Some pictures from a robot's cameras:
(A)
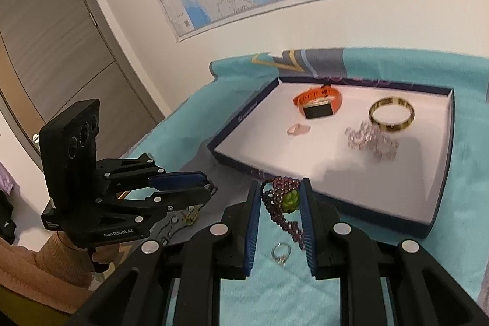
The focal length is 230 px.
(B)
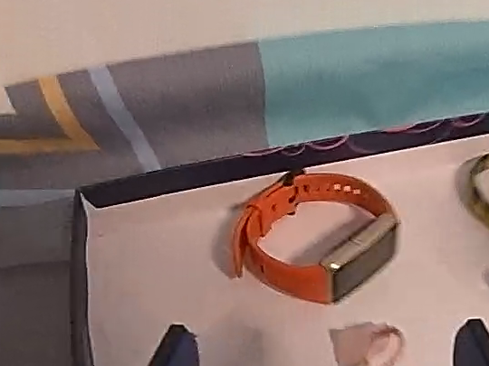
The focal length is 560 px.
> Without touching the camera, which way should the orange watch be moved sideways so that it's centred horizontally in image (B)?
Left.
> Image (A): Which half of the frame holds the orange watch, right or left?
Right.
